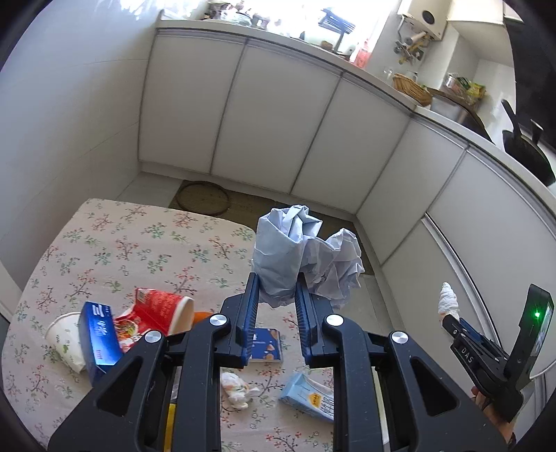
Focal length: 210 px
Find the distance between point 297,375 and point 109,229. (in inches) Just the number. 17.5
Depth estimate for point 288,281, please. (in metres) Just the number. 0.115
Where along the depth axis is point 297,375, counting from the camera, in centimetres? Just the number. 26.4
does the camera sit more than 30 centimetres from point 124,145 Yes.
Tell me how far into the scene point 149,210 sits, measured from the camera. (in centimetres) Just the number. 41.9
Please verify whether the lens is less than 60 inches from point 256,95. Yes.
